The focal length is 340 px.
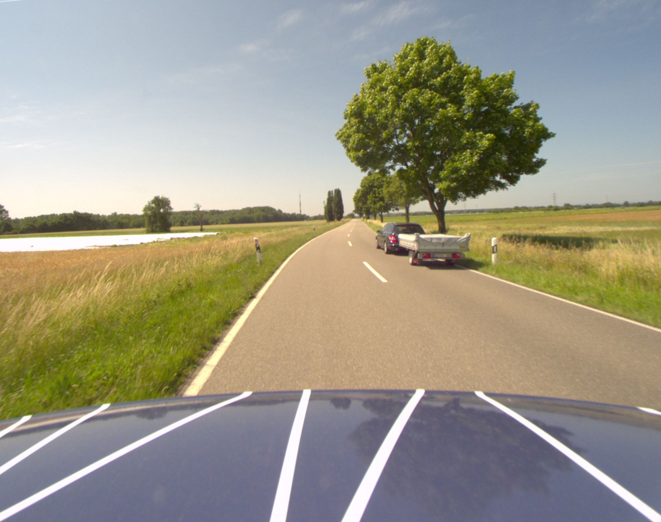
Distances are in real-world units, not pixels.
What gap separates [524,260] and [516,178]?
11.6 metres

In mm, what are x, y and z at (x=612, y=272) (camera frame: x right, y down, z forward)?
(6418, 217, 8231)

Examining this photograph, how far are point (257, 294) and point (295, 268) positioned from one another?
4296mm

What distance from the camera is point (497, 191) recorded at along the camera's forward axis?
1821 cm

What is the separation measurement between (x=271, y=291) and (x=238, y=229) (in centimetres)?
7376

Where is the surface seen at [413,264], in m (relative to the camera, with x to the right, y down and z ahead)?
(2.97, 0.12, 12.54)

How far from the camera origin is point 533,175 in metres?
20.6

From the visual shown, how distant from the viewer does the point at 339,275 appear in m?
10.1

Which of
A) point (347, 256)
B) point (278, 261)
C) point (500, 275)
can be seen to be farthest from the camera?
point (347, 256)

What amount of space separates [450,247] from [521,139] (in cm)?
1238

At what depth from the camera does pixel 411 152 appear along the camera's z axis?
19.6 metres

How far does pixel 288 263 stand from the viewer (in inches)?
509

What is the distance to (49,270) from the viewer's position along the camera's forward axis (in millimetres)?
17088

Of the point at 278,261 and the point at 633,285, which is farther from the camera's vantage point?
the point at 278,261

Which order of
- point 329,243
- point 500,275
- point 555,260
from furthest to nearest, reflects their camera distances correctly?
point 329,243 → point 555,260 → point 500,275

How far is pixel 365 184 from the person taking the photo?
232 ft

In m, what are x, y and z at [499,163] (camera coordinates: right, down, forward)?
(8.34, -4.84, 16.81)

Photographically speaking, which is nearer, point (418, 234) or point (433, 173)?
point (418, 234)

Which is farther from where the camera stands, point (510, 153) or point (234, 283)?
point (510, 153)

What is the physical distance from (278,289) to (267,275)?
3.30 feet

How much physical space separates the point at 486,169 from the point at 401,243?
7.97 metres

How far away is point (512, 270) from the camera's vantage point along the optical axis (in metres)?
10.0

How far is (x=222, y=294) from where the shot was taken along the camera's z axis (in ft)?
22.7
